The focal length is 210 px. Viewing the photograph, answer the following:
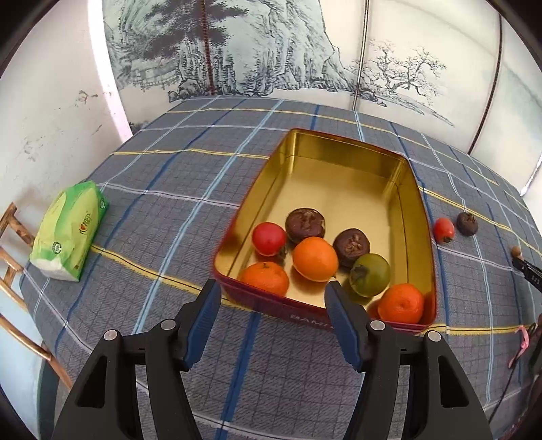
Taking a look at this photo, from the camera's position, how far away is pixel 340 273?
0.188 metres

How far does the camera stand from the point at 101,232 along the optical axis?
216 millimetres

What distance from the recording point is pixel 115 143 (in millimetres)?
756

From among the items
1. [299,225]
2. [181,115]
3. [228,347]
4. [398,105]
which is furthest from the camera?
[398,105]

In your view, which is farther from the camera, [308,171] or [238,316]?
[308,171]

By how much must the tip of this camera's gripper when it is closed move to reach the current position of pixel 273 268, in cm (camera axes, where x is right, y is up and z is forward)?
(0.2, 0.5, 2.5)

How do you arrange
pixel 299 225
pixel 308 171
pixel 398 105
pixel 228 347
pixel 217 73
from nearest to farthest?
pixel 228 347 → pixel 299 225 → pixel 308 171 → pixel 398 105 → pixel 217 73

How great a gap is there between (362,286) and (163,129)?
49.6 cm

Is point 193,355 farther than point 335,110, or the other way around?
point 335,110

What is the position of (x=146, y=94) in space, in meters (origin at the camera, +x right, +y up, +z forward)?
(-0.519, 0.557, 0.610)

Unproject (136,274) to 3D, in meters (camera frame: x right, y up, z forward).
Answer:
(-0.143, -0.048, 0.183)

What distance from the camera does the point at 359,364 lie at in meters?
0.059

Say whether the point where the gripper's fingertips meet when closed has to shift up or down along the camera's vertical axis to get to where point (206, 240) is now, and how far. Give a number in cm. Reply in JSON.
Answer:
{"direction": "up", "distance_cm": 2.3}

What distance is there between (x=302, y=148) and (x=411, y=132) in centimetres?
39.2

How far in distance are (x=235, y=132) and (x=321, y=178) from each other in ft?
0.663

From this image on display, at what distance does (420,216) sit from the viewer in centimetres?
18.0

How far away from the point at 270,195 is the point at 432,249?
189 millimetres

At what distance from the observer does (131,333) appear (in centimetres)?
14.4

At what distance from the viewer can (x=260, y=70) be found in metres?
0.528

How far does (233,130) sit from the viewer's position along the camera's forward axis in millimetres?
374

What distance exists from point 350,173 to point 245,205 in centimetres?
18.2

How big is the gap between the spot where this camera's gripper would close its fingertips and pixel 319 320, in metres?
0.045

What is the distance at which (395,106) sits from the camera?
1.660 feet

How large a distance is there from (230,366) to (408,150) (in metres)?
0.479

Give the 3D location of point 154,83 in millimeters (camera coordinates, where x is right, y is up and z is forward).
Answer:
(-460, 574, 571)

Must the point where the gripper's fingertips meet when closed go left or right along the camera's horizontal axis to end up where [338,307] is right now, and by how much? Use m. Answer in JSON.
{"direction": "right", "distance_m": 0.031}

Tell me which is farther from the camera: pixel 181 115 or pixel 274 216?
pixel 181 115
